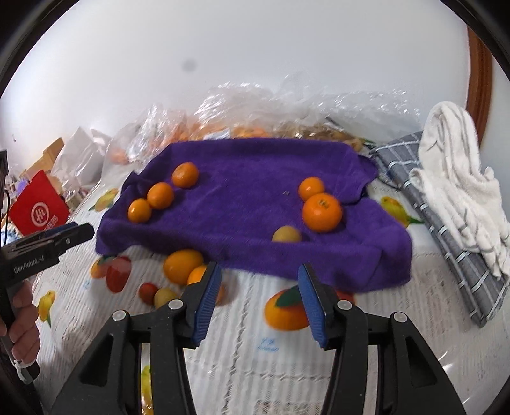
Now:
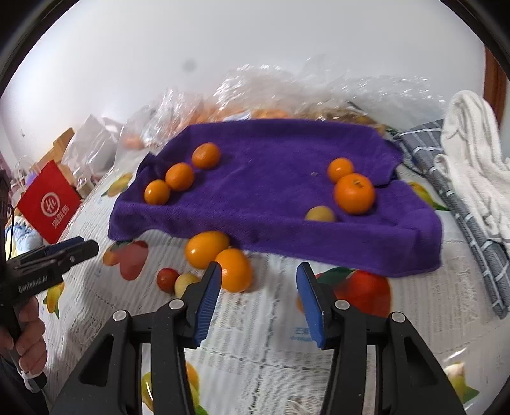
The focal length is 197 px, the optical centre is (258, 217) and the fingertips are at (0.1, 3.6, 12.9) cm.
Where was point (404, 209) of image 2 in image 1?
[370, 227]
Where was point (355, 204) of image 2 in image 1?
[321, 223]
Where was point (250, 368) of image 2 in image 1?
[221, 374]
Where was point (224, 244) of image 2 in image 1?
[198, 261]
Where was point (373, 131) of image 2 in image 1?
[348, 147]
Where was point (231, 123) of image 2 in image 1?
[210, 142]
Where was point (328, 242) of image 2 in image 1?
[293, 260]
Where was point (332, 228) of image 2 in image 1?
[294, 248]
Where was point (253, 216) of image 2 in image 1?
[226, 235]
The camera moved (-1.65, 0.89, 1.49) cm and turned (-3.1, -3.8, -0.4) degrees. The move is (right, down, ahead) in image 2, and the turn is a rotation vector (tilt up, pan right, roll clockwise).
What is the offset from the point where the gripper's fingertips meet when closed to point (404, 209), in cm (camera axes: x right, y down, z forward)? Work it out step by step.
In image 1: (370, 227)
Lens distortion: too large to triangulate
Depth by eye ~ 14.6 cm
Right of the camera ~ 13.6 cm
Down from the camera ~ -0.7 cm
Offset = (right, down, depth) - fingertips = (13.6, -0.7, 14.6) - (0.1, 3.6, 12.9) = (13.5, -4.3, 1.7) cm
Between the fingers? no
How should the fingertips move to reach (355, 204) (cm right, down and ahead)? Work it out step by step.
In image 1: (321, 223)
Lens distortion: too large to triangulate
Depth by eye ~ 16.9 cm
Right of the camera ~ 9.1 cm
Down from the camera ~ -1.2 cm
Offset = (right, down, depth) - fingertips = (9.1, -1.2, 16.9) - (0.1, 3.6, 12.9) = (9.0, -4.8, 4.0) cm
Between the fingers? no
